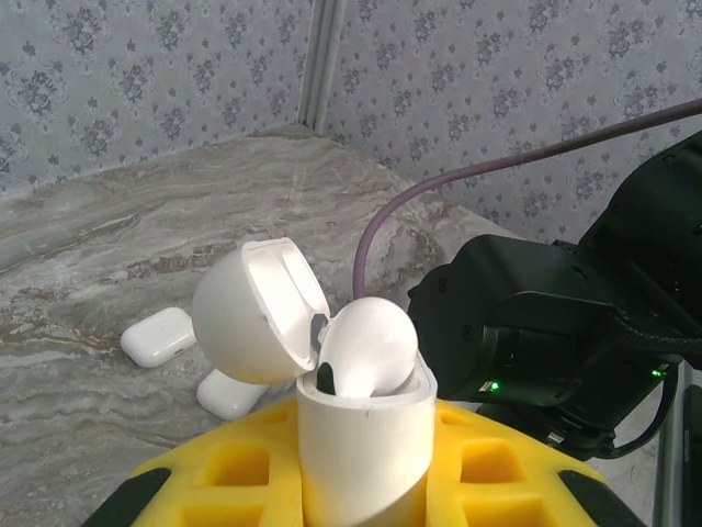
- How far from the camera would you say the point at (534, 280) is?
(1) 9.8 in
(2) 24.0 in
(3) 6.2 in
(4) 15.3 in
- (3) 6.2 in
- distance camera the point at (74, 244)
(1) 17.6 in
(2) 11.2 in
- (1) 17.6 in
- How far does the camera sit from the point at (553, 170)?
(1) 10.2 in
(2) 27.1 in
(3) 16.6 in
(4) 6.2 in
- (2) 27.1 in
- Estimate how far from the lens the point at (510, 122) is.
(1) 27.4 in
(2) 13.0 in
- (1) 27.4 in
- Which of the point at (629, 500) and the point at (591, 86) is the camera farther from?
(1) the point at (591, 86)
(2) the point at (629, 500)
- (1) the point at (591, 86)
- How far into the scene is the point at (72, 77), counting from the camera?
(1) 43.0 in
(2) 92.5 in
(3) 19.9 in
(4) 199.3 in
- (3) 19.9 in
- Between the point at (72, 77) and the point at (534, 280), what's the distance?
(1) 10.6 in
(2) 22.8 in
- (2) 22.8 in
